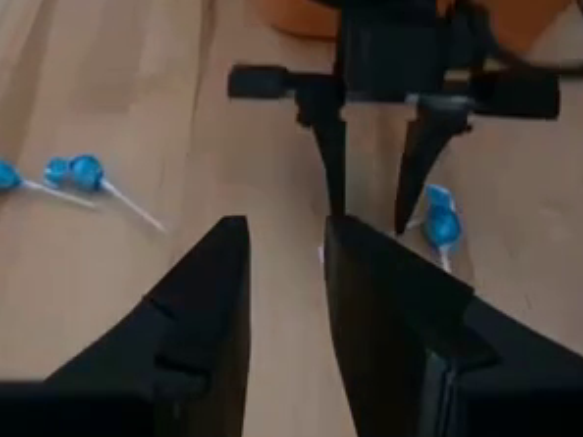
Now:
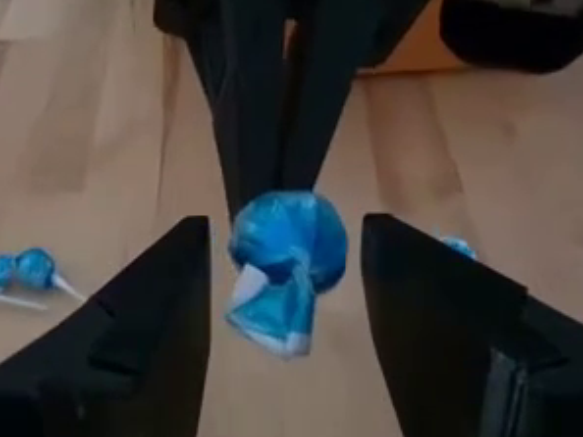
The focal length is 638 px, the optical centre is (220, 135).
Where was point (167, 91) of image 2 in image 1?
[204, 39]
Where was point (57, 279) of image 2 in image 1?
[105, 182]
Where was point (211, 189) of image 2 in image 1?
[237, 126]
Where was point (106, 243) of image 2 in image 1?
[146, 160]
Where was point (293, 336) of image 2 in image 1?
moved
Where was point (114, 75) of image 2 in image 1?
[157, 20]
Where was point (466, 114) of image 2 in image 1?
hidden
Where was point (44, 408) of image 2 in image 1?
on the gripper
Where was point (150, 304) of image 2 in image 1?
on the gripper
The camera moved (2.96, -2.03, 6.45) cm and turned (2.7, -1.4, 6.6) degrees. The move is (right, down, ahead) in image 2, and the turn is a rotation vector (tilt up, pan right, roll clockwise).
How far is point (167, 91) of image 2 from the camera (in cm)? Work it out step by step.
Match in image 1: (204, 39)
Lens distortion: small
With the camera's turn undone = (204, 39) rotated by (-2.7, 1.4, -6.6) degrees = (210, 71)
Disparity in x = 210 - 167 = 43 px
Pixels from centre = 210 - 220 = -10 px
Depth = (focal length * move right - pixels from centre * move ahead) / disparity = (638 * 2.96 - (-10) * 6.45) / 43 = (1888.48 - (-64.5)) / 43 = 1952.98 / 43 = 45.4 cm
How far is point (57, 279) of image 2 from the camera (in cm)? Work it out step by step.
Match in image 1: (105, 182)
Lens distortion: small
With the camera's turn undone = (105, 182) rotated by (-2.7, 1.4, -6.6) degrees = (128, 224)
Disparity in x = 128 - 57 = 71 px
Pixels from centre = 128 - 220 = -92 px
Depth = (focal length * move right - pixels from centre * move ahead) / disparity = (638 * 2.96 - (-92) * 6.45) / 71 = (1888.48 - (-593.4)) / 71 = 2481.88 / 71 = 35.0 cm
